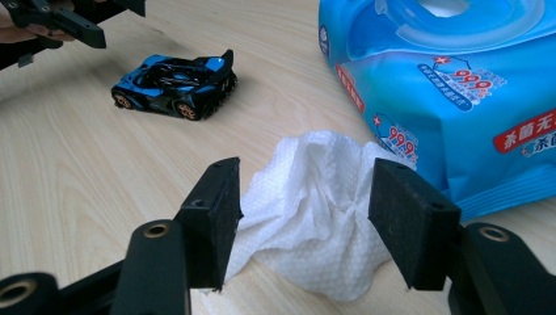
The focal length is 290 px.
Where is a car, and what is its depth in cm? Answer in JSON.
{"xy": [178, 88], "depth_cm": 25.7}
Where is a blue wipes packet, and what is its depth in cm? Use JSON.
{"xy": [445, 70], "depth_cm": 14.2}
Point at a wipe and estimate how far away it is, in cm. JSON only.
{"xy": [307, 232], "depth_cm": 14.9}
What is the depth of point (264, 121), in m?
0.24
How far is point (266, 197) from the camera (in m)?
0.18
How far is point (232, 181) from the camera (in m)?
0.09
